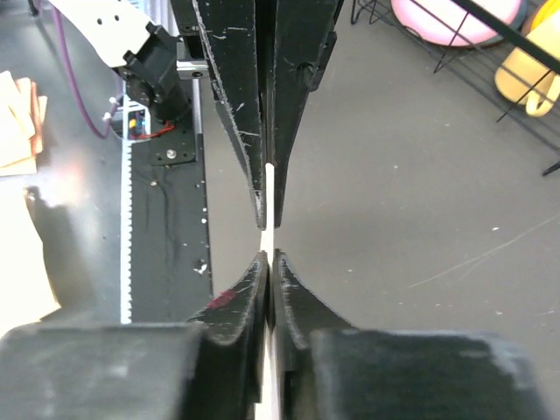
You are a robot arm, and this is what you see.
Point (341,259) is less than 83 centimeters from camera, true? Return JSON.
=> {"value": true}
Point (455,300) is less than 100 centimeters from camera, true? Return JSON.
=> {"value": true}
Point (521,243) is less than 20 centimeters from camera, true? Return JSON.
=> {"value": false}
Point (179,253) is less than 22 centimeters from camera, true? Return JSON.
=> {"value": false}
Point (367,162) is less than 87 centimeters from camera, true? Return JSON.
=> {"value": true}
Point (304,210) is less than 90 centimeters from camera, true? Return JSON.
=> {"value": true}
